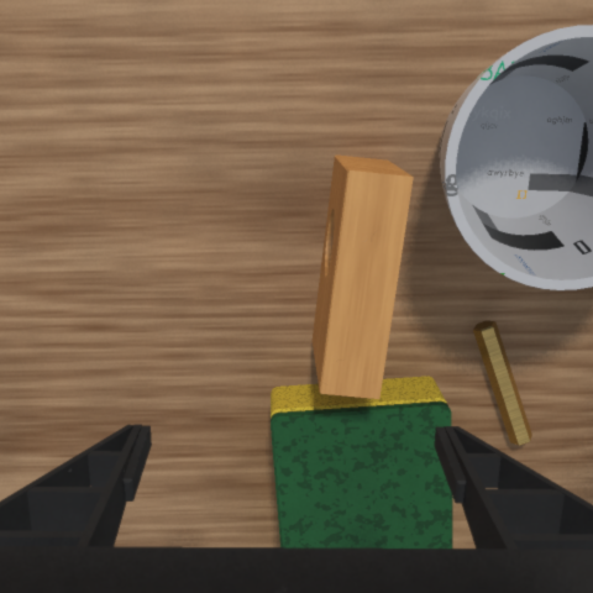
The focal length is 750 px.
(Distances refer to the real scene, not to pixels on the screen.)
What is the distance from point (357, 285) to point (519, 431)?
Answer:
About 4.6 inches
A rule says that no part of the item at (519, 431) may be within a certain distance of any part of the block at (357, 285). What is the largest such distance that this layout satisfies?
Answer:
About 1.7 inches
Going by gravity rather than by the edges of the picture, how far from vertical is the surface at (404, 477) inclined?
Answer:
About 90 degrees
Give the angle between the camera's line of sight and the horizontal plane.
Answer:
About 74 degrees
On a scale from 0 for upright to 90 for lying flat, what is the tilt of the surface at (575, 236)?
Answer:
About 11 degrees
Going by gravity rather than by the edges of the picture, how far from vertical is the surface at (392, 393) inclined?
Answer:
About 0 degrees
